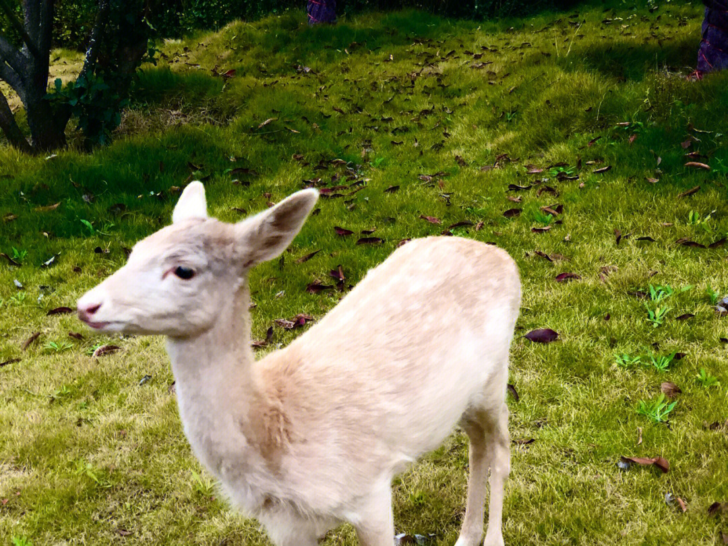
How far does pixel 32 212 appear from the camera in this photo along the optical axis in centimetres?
655

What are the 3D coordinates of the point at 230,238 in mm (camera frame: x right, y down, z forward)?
(-506, -129, 2189)

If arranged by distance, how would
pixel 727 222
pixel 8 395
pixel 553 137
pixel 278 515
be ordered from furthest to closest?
pixel 553 137, pixel 727 222, pixel 8 395, pixel 278 515

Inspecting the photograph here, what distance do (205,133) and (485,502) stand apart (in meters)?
6.42

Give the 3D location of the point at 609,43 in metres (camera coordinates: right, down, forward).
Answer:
(4.02, -3.75, 9.42)

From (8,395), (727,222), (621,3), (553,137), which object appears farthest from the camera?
(621,3)

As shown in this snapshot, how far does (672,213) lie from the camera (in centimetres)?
556

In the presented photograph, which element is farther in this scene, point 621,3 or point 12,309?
point 621,3

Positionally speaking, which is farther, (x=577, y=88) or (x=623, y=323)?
(x=577, y=88)

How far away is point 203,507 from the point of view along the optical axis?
3.31 meters

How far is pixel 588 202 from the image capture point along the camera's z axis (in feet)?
19.7

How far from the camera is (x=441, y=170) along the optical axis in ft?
24.6

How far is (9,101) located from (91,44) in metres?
4.48

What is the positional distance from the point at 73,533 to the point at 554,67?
8355 millimetres

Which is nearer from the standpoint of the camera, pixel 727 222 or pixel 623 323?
pixel 623 323

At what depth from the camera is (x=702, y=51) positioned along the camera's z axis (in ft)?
25.5

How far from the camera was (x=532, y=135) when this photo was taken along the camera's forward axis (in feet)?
25.1

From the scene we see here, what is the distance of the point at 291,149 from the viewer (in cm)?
822

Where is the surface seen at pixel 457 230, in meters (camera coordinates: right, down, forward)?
(0.97, -0.45, 6.00)

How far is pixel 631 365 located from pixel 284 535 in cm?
281

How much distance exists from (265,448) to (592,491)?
1970 millimetres

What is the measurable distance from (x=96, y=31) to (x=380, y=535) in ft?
25.8

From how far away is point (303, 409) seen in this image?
225 cm
